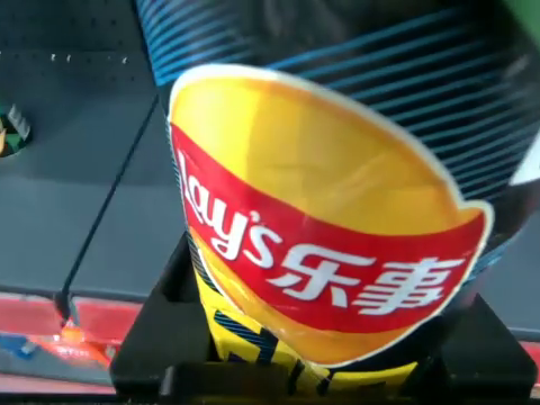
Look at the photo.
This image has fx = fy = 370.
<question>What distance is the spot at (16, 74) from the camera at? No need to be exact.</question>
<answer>474 mm</answer>
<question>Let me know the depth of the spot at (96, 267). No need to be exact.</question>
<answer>332 mm</answer>
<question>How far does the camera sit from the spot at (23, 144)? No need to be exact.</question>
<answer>406 mm</answer>
